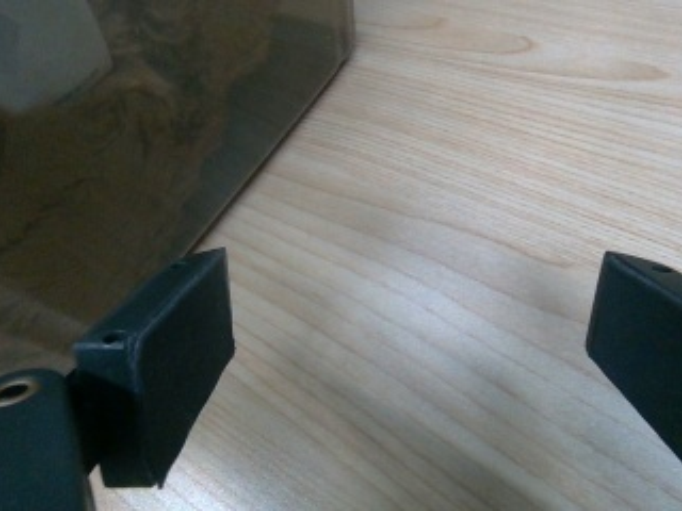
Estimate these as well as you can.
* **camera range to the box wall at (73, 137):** 4.2 in
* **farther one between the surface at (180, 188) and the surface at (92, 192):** the surface at (180, 188)
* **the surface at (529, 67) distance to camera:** 7.2 in
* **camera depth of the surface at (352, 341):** 5.4 in
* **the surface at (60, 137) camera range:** 4.1 in
